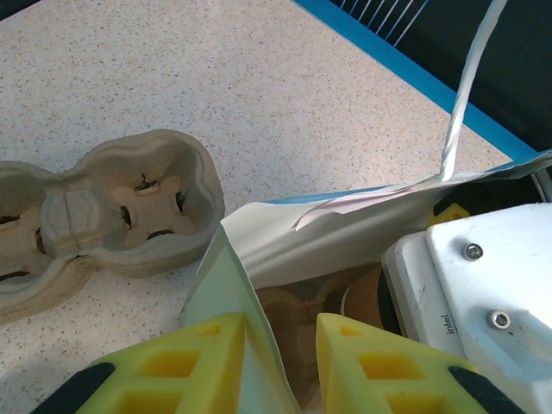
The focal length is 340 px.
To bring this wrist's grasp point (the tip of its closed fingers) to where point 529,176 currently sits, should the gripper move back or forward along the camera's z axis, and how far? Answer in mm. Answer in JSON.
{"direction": "forward", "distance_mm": 51}

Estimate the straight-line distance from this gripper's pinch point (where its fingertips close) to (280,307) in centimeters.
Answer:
21.1

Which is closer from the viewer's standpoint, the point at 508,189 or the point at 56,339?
the point at 508,189

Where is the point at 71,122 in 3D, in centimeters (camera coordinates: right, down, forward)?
(-22.1, -9.1, 35.8)

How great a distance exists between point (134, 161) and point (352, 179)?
0.262 metres

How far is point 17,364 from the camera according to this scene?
270 mm

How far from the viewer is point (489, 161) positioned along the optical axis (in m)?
0.503

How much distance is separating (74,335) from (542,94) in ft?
2.158

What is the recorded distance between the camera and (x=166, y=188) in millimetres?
299

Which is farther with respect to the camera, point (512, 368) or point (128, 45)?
point (128, 45)

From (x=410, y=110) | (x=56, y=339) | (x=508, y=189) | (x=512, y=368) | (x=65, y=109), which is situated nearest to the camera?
(x=512, y=368)

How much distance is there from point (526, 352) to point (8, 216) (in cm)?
32.3

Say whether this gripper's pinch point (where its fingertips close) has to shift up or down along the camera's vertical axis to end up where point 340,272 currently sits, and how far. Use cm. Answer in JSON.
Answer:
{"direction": "down", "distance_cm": 2.7}

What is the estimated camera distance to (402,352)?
0.223ft

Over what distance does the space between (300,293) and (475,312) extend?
0.708 ft

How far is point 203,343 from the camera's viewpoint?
2.80 inches

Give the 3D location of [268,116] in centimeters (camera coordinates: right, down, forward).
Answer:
(-0.9, -11.5, 42.9)

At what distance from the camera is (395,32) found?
1.768ft

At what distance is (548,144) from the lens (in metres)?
0.529

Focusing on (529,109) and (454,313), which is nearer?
(454,313)

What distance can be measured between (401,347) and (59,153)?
379 mm

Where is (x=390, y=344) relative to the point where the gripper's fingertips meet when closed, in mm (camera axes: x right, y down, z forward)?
(23, -5, -23)

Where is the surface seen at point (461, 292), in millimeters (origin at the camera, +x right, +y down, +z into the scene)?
(56, 26, 100)

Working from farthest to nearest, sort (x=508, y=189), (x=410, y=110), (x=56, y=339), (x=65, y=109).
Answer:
1. (x=410, y=110)
2. (x=65, y=109)
3. (x=56, y=339)
4. (x=508, y=189)

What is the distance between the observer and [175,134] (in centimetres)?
27.3

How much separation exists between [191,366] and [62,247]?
0.204 metres

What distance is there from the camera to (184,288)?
1.065 feet
